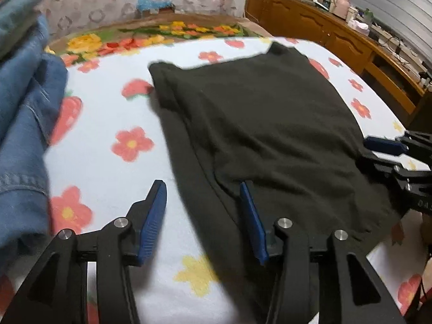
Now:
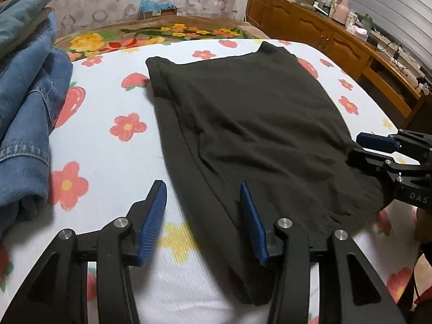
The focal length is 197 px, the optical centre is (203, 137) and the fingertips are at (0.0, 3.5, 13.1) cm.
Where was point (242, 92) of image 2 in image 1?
[256, 100]
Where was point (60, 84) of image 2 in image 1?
[54, 95]
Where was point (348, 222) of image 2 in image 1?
[368, 240]
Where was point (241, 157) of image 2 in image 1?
[259, 176]
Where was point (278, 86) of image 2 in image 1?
[292, 92]
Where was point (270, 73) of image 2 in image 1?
[282, 76]
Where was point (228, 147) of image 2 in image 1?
[245, 166]
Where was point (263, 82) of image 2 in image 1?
[277, 88]
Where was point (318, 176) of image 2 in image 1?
[338, 191]
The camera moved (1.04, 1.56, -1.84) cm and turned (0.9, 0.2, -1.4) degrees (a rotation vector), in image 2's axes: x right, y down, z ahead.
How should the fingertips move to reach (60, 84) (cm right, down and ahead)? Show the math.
Same point in image 1: (54, 95)
Lens distortion: too large to triangulate
Depth ≈ 17.7 cm
Right of the camera ≈ -16.5 cm
Down from the camera ≈ -6.1 cm
From the fingertips = (right, down, depth) - fingertips = (-16.5, -6.1, 17.7) - (0.0, 3.5, 13.1) = (-16.5, -9.6, 4.6) cm
Would closing now pinch that exact spot? no
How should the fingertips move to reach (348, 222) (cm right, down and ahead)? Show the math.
Same point in image 1: (368, 240)
Lens distortion: too large to triangulate
Depth ≈ 11.6 cm
Right of the camera ≈ 11.8 cm
Down from the camera ≈ 6.9 cm
From the fingertips = (right, down, depth) - fingertips = (11.8, 6.9, 11.6) - (0.0, 3.5, 13.1) = (11.8, 3.4, -1.5) cm
Would closing now pinch that exact spot? no
